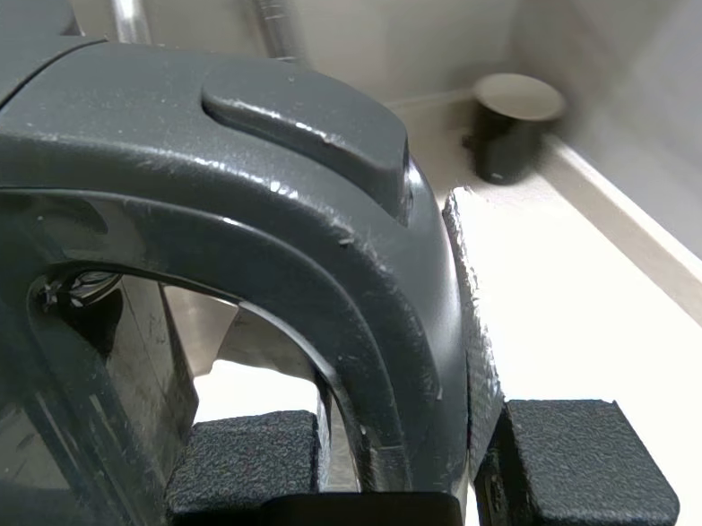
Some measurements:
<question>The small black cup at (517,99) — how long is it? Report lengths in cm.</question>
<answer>12.1 cm.</answer>
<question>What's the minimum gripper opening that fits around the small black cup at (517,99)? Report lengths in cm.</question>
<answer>7.9 cm.</answer>
